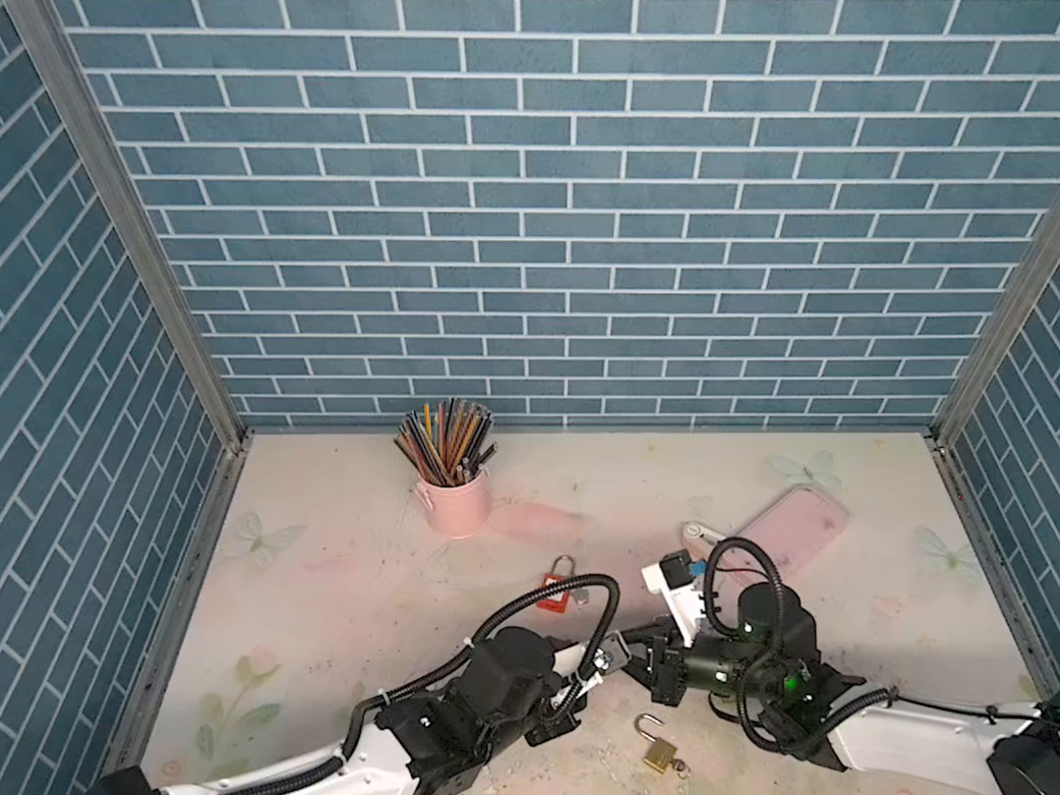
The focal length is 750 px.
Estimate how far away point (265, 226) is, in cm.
99.3
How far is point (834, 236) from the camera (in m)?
1.003
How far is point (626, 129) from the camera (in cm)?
89.1
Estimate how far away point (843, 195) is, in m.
0.961
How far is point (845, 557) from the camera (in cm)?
108.8
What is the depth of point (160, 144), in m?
0.910
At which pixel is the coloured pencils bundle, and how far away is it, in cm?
(449, 442), 105.4 cm
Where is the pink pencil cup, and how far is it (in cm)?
(461, 512), 106.7 cm
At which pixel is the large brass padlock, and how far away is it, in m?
(658, 754), 0.882 m
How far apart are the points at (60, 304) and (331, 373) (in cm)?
39.6
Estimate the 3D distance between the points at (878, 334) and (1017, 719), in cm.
76.1
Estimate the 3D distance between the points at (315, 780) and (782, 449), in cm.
92.7
